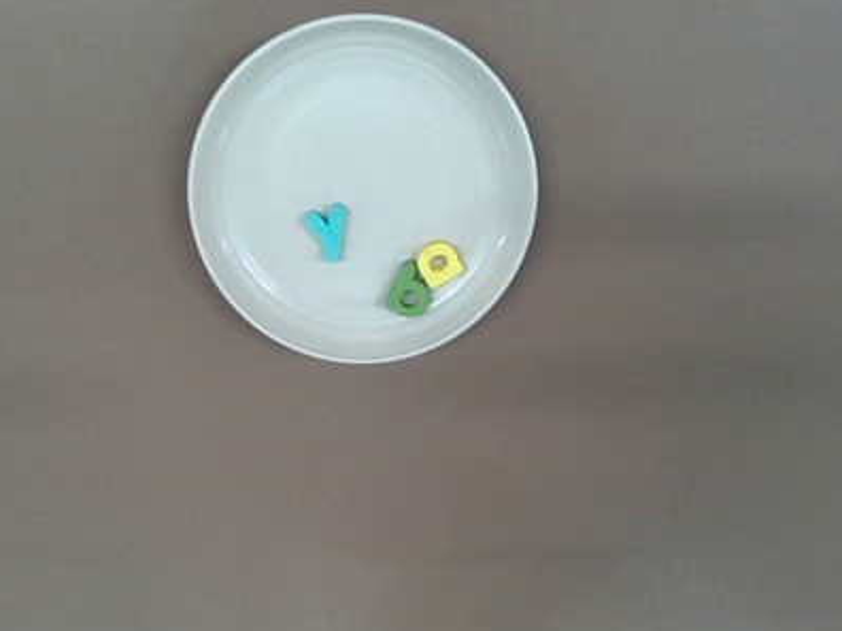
I need the width of the beige plate. Use a full sentence. Answer: The breadth of the beige plate is about 197mm.
i need the depth for the beige plate
Use a full sentence. Answer: Relative to the camera, the beige plate sits at a depth of 470mm.
